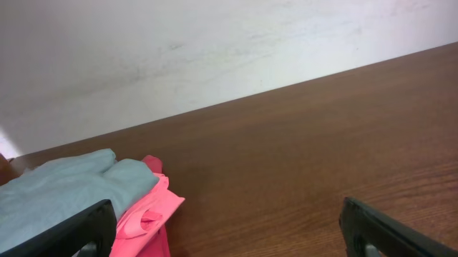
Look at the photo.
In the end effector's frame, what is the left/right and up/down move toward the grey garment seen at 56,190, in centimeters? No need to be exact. 18 cm left / 9 cm down
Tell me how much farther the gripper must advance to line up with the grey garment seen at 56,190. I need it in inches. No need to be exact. approximately 4 in
